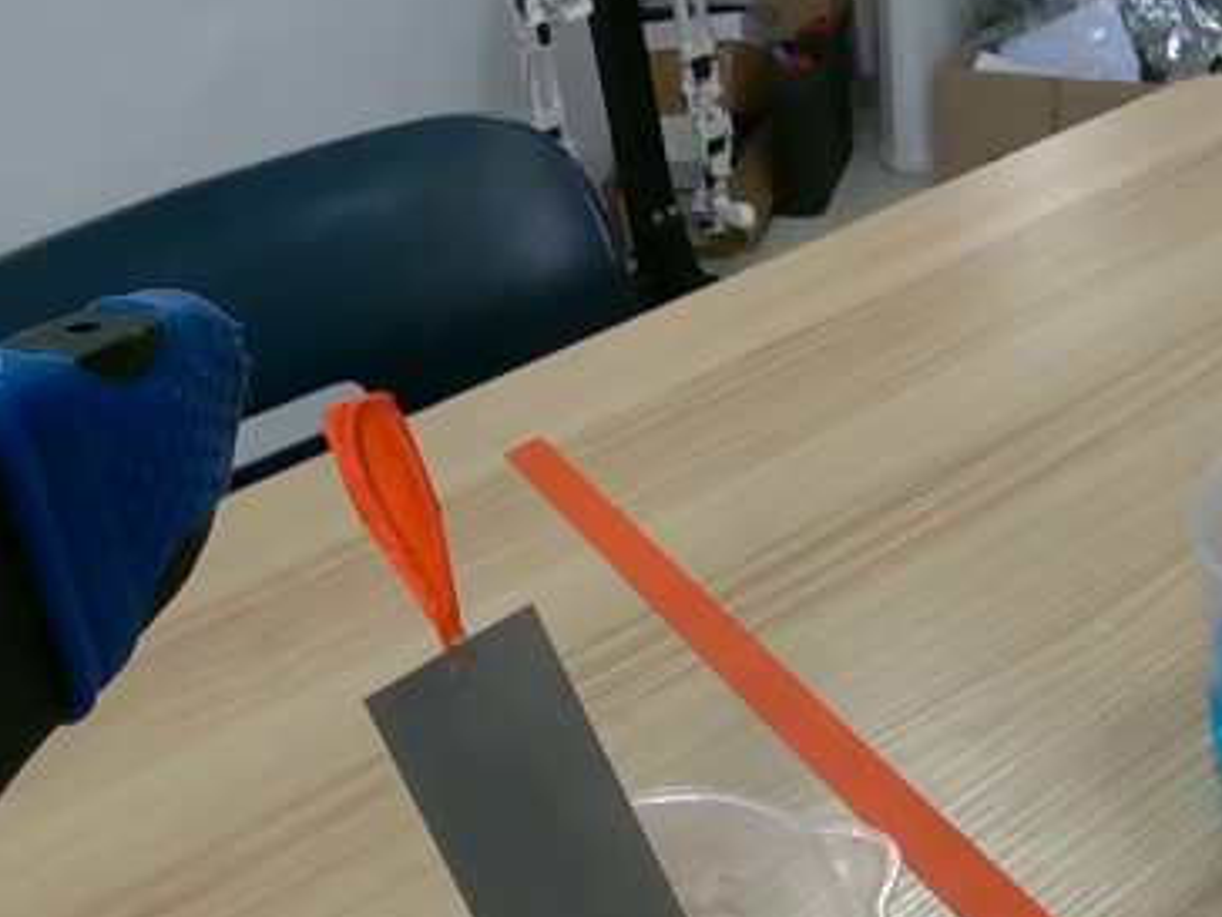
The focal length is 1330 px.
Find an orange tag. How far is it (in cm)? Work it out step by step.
Location: (374, 441)
Edge pixels: (354, 402), (457, 643)
Span in pixels = √((457 − 354)² + (643 − 402)²) = 262 px
Physical span ≈ 5.6 cm
Distance from the camera = focal length × physical span ÷ span in pixels = 1330 × 5.6 ÷ 262 = 28.4 cm
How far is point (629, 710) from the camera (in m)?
0.443
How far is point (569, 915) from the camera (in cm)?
28.3
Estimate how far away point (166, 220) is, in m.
0.718
